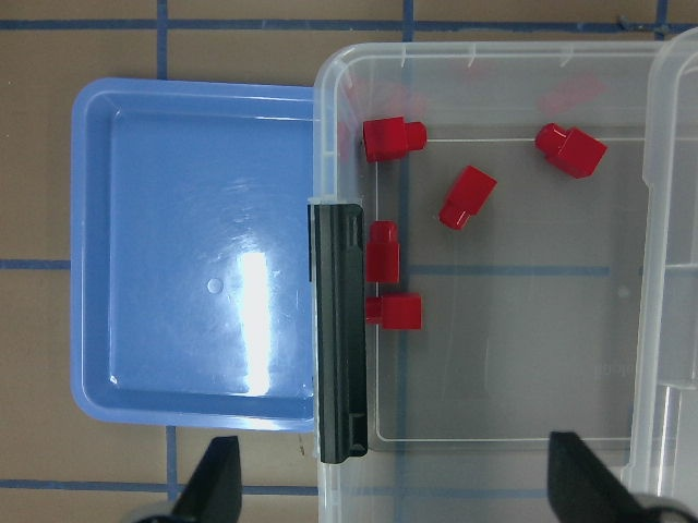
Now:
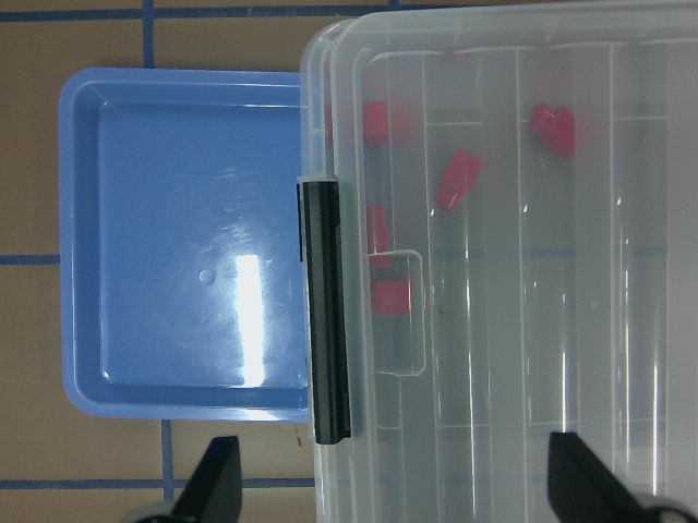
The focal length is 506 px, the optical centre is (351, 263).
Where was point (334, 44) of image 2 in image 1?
[348, 67]
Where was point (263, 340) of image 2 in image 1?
[269, 350]
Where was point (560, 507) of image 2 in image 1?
on the gripper
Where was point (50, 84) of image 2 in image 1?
[64, 91]
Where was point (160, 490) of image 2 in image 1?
[164, 494]
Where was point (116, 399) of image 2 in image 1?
[122, 405]
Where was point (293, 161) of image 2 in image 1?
[303, 175]
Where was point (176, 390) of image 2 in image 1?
[181, 397]
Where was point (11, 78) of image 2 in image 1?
[25, 85]
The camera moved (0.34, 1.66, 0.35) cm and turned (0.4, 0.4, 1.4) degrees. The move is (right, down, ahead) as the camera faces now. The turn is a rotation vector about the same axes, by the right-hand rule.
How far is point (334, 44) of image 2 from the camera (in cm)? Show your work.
Match in image 1: (348, 67)
Lens distortion: small
Corrected for the turn = (348, 67) rotated by (-0.4, -0.4, -1.4) degrees = (340, 71)
Parallax in y = 71 - 44 = 27 px
Pixels from centre = 71 - 263 = -192 px
Depth = (focal length * move down - pixels from centre * move ahead) / parallax = (506 * 1.66 - (-192) * 0.35) / 27 = (839.96 - (-67.2)) / 27 = 907.16 / 27 = 33.6 cm
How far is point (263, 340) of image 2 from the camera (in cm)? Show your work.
Match in image 1: (269, 350)
Lens distortion: small
Corrected for the turn = (269, 350) rotated by (-0.4, -0.4, -1.4) degrees = (267, 356)
Parallax in y = 356 - 340 = 16 px
Pixels from centre = 356 - 263 = 93 px
Depth = (focal length * move down - pixels from centre * move ahead) / parallax = (506 * 1.66 - 93 * 0.35) / 16 = (839.96 - 32.55) / 16 = 807.41 / 16 = 50.5 cm
